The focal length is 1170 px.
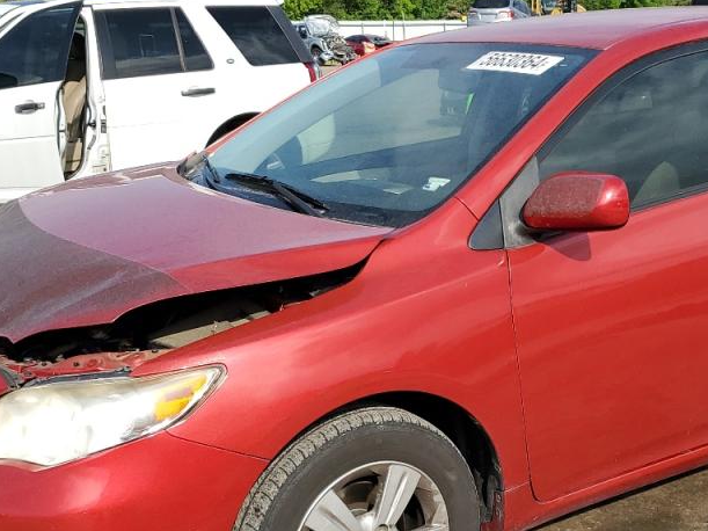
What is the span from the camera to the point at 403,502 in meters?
3.05

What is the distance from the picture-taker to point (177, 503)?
2.77 m

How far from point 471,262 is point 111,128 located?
6240 millimetres

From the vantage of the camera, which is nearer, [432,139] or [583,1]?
[432,139]

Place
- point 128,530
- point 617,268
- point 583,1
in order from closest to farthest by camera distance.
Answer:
point 128,530, point 617,268, point 583,1

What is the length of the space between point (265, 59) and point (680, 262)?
21.9 ft

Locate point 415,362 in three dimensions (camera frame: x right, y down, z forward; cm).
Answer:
(16, 25, 302)

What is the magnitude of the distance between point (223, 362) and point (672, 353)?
1.43m

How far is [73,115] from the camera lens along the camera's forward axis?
9721 millimetres

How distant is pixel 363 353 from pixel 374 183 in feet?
2.66

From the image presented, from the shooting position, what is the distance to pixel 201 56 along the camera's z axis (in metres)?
9.46

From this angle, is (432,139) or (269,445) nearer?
(269,445)

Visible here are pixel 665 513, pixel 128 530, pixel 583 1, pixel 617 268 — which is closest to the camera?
pixel 128 530

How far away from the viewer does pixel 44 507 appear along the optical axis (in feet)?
8.93

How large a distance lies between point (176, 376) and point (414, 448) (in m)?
0.65

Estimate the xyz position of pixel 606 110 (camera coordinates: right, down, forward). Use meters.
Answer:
(0.76, -0.47, 3.51)

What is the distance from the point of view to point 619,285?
3.34 metres

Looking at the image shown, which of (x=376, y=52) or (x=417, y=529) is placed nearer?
(x=417, y=529)

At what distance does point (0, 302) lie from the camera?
3.21 metres

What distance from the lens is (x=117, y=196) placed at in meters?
3.97

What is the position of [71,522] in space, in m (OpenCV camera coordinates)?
(-0.64, 0.58, 2.71)

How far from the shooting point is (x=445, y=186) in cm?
337

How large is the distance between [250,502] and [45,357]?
67 cm
